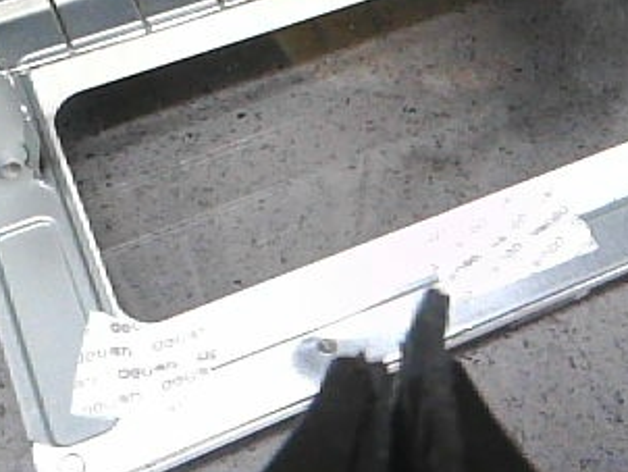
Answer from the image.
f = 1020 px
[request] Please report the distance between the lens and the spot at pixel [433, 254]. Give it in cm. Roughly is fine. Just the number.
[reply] 31
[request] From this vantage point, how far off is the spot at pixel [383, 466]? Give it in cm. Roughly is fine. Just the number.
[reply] 11
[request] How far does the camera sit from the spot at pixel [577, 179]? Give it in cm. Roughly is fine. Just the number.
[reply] 32
